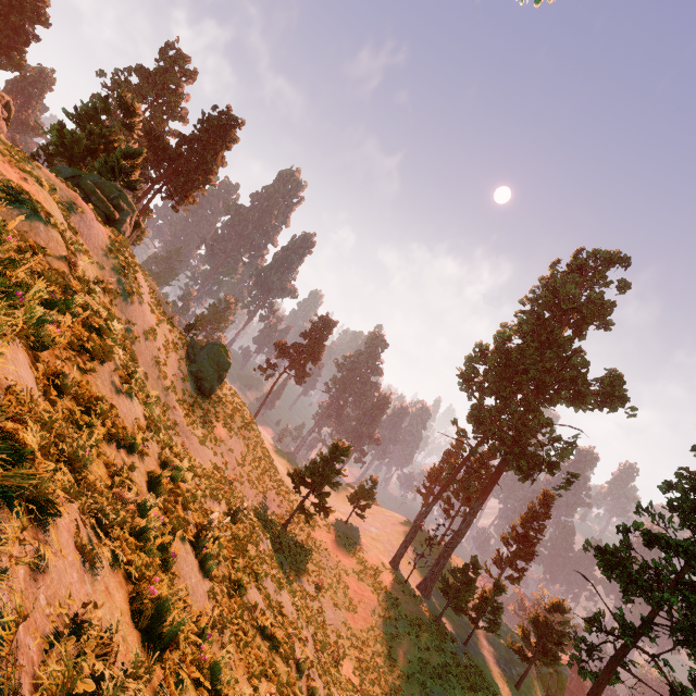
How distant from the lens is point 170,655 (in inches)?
145

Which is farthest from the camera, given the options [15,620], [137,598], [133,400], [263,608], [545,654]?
[545,654]

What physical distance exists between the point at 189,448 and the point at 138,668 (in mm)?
17883

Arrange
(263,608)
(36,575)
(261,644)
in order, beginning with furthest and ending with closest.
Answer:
(263,608), (261,644), (36,575)

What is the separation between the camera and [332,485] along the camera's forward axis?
2811 cm

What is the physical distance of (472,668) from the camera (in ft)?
88.2

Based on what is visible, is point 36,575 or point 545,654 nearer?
point 36,575

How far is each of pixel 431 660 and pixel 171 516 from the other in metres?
27.7

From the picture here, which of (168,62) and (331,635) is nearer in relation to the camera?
(331,635)

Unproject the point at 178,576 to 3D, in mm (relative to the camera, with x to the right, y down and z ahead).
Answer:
(-2849, 3857, 5863)

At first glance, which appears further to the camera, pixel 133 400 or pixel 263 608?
pixel 263 608

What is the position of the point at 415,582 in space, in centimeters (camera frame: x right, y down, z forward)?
(723, 2492, 3700)

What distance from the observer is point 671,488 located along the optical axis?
64.5 feet

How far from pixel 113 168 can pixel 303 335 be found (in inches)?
1706

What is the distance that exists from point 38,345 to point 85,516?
2526 mm

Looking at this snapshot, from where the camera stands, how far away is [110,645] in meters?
2.41

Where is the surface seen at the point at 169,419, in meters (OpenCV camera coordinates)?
(-9.25, 3.68, 17.98)

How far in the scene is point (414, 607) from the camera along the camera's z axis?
95.2ft

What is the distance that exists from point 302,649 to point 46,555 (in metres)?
12.9

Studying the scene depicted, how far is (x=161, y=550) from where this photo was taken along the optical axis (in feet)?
19.2

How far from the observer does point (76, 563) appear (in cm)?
262

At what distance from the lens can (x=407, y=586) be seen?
31859mm

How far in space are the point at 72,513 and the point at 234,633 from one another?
259 inches
